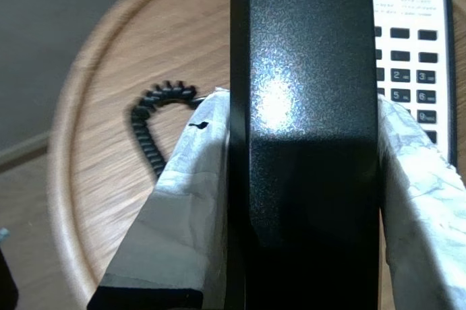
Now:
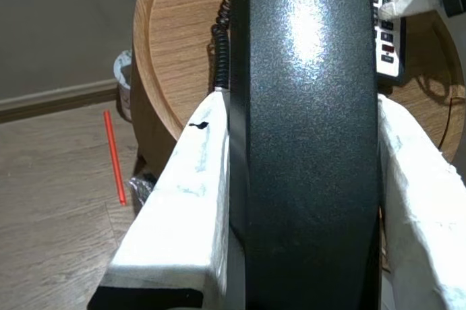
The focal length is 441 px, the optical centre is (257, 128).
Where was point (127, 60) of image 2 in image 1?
hidden
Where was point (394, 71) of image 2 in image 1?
hidden
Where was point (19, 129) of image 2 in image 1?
[32, 170]
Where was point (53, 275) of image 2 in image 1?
out of view
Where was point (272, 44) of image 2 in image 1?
moved
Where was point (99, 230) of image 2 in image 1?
hidden
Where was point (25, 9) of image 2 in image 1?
out of view
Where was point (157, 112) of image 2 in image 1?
out of view
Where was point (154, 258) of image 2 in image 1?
on the gripper
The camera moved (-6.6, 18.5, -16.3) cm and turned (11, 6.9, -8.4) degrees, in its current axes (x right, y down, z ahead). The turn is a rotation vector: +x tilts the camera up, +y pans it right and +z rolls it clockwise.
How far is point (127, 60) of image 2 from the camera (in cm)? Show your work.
In image 1: hidden, so can't triangulate
Depth by eye: about 92.9 cm
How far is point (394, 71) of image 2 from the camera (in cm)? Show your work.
In image 1: hidden, so can't triangulate
Depth by eye: about 49.3 cm
